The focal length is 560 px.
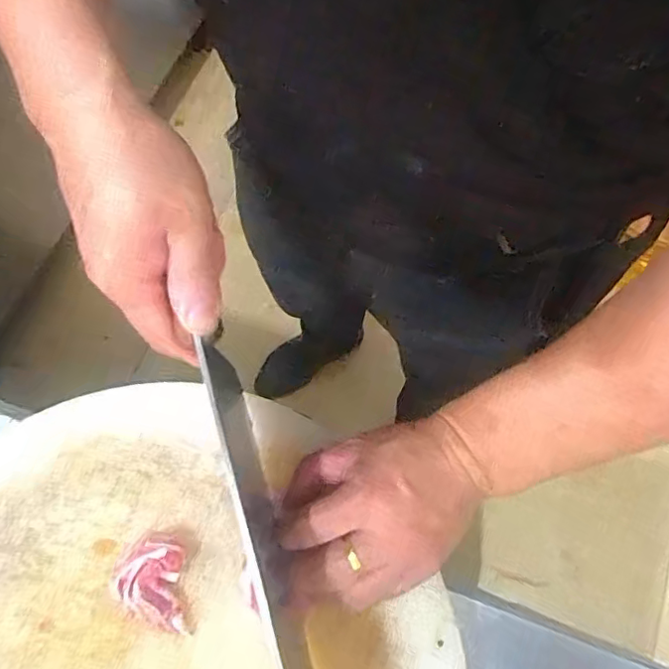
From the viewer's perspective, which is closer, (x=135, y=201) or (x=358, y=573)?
(x=135, y=201)

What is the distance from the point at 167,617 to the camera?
0.324 meters

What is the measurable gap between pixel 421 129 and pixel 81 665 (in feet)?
1.469

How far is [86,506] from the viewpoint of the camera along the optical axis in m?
0.354

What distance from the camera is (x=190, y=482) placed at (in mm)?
360

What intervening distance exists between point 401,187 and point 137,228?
30.1 cm

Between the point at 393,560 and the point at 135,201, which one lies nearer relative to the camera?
the point at 135,201

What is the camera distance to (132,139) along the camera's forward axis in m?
0.249

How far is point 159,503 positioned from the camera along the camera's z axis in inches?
13.99

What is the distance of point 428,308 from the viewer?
20.82 inches

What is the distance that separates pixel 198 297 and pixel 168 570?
17.0 centimetres

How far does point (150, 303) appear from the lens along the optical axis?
0.269 m

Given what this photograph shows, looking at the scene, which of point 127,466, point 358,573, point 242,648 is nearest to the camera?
point 358,573

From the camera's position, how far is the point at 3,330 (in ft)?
3.857

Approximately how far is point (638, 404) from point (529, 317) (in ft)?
0.721

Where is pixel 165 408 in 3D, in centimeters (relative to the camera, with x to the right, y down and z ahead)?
(-11.3, 4.9, 37.2)

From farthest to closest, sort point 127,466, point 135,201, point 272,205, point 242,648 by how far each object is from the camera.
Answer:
point 272,205 > point 127,466 > point 242,648 > point 135,201

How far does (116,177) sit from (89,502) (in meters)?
0.214

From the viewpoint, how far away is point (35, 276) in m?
1.248

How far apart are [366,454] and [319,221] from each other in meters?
0.264

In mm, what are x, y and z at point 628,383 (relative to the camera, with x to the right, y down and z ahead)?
(146, 24, 276)

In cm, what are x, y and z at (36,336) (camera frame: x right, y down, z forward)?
(-66.0, 0.5, 123.5)

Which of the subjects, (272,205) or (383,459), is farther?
(272,205)
